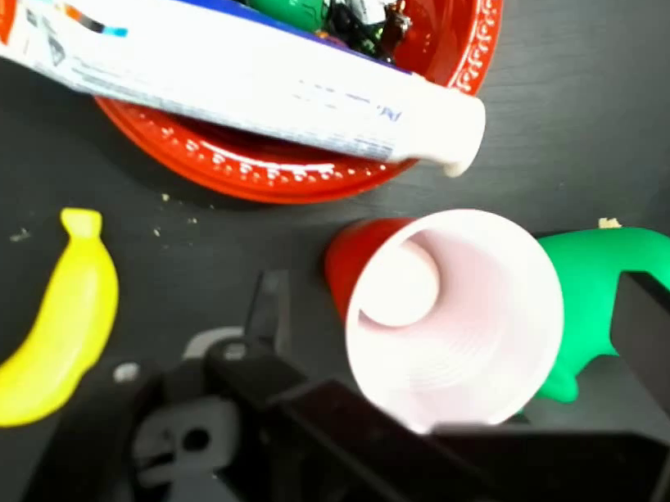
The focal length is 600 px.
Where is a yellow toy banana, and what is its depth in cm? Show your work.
Pixel: (26, 388)
Endpoints: (3, 427), (102, 243)
Apparent span = √((102 − 3)² + (427 − 243)²) = 209 px
True span ≈ 8.6 cm
Depth = focal length × true span ÷ apparent span = 600 × 8.6 ÷ 209 = 24.7 cm
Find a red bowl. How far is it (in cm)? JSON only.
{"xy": [270, 171], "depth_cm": 23.9}
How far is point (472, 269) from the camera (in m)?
0.254
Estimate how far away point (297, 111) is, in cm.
20.8
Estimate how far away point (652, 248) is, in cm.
27.9
